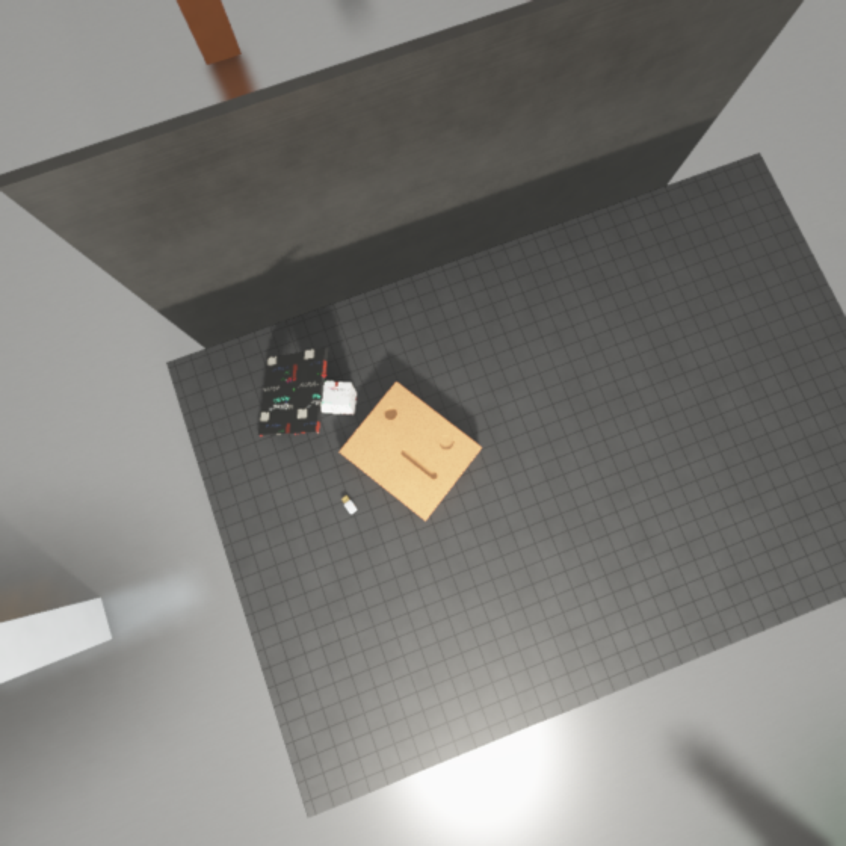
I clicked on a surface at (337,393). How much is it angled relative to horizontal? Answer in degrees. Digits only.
0
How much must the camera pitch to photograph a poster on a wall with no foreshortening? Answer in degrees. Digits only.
81
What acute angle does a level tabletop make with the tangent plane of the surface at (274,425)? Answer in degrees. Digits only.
38
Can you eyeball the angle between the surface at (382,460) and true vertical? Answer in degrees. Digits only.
90
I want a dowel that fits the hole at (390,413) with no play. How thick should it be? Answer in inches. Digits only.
1.0
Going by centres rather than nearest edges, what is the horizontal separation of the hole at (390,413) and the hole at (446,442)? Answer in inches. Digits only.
4.9
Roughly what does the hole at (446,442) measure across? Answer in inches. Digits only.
1.1
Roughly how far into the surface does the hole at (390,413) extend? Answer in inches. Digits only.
0.5
